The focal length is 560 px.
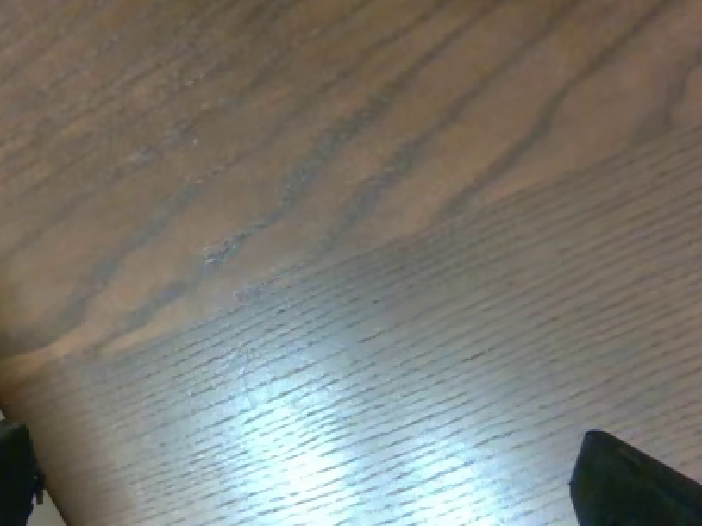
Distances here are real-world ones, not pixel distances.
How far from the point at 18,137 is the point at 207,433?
0.14 m

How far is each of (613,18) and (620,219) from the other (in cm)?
6.4

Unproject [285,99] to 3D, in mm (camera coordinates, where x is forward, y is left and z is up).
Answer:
(191, 23, 56)

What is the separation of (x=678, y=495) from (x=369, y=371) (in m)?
0.15

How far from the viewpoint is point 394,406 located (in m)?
0.22

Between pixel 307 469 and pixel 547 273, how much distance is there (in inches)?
4.76

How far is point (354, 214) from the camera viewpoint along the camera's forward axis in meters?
0.20

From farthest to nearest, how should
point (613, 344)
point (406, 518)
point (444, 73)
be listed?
point (406, 518) > point (613, 344) > point (444, 73)

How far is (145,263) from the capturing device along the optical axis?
0.683 ft

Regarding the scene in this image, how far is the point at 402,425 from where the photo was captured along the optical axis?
0.22 m

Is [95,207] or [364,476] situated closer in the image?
[95,207]

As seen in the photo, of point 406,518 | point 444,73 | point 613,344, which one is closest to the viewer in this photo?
point 444,73

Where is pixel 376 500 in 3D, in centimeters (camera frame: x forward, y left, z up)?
(23.0, -1.0, -9.8)

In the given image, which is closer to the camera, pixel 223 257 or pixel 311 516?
pixel 223 257

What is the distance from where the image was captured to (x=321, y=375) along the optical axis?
0.712 feet

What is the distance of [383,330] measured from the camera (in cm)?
21.1

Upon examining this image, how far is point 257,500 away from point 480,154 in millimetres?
165

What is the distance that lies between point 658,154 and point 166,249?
0.565 ft

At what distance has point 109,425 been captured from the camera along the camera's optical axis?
0.23m

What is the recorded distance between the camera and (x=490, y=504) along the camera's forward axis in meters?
0.23

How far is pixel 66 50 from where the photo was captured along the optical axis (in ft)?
0.62

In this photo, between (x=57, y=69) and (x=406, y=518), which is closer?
(x=57, y=69)

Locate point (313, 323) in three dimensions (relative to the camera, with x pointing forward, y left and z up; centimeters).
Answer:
(21.1, 1.5, -2.3)
